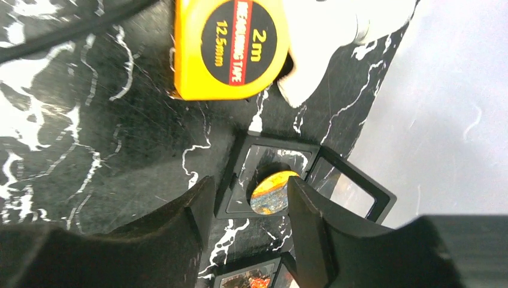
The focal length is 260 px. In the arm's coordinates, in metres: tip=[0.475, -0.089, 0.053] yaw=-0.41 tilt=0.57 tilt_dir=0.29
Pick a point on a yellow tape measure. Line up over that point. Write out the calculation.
Yellow tape measure: pixel (230, 48)
Spot straight below the gripper: (221, 152)
Offset right in the picture: about 0.001 m
Offset up in the picture: about 0.069 m
Picture right, in the arm's axes = (cos(yaw), sin(yaw)) = (cos(-0.41), sin(-0.41)) = (0.917, -0.399)
Picture up, in the arm's axes = (-sin(yaw), cos(yaw)) = (0.399, 0.917)
Move = offset right * picture right + offset up * picture up = 0.001 * (0.917, -0.399) + 0.069 * (0.399, 0.917) = (0.028, 0.063) m
Goal = tip + move = (0.475, -0.089) + (0.028, 0.063) = (0.503, -0.026) m
Length of the move = sqrt(0.028^2 + 0.063^2) = 0.069 m
Lined up already (within 0.02 m)? 0.069 >= 0.02, so no
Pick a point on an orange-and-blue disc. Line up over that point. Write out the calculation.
Orange-and-blue disc: pixel (269, 192)
Spot straight below the gripper: (221, 152)
Offset right in the picture: about 0.032 m
Offset up in the picture: about -0.038 m
Picture right, in the arm's axes = (cos(yaw), sin(yaw)) = (cos(-0.41), sin(-0.41)) = (0.917, -0.399)
Picture up, in the arm's axes = (-sin(yaw), cos(yaw)) = (0.399, 0.917)
Move = offset right * picture right + offset up * picture up = 0.032 * (0.917, -0.399) + (-0.038) * (0.399, 0.917) = (0.014, -0.048) m
Goal = tip + move = (0.475, -0.089) + (0.014, -0.048) = (0.489, -0.137) m
Length of the move = sqrt(0.014^2 + (-0.048)^2) = 0.050 m
Lined up already (within 0.02 m)? 0.050 >= 0.02, so no
